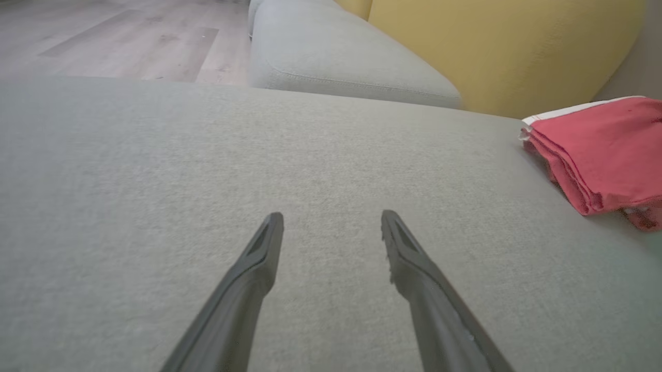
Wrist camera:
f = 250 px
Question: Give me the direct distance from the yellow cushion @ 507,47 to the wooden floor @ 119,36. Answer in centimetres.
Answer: approximately 199.2 centimetres

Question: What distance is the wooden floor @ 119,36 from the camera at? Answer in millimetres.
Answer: approximately 1445 millimetres

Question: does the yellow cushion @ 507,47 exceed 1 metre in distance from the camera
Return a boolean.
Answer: false

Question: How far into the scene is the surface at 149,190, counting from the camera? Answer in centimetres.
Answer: approximately 17.6 centimetres

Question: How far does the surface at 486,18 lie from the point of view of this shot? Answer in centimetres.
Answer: approximately 68.1 centimetres

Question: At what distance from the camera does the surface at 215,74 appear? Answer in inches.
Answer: approximately 50.2 inches

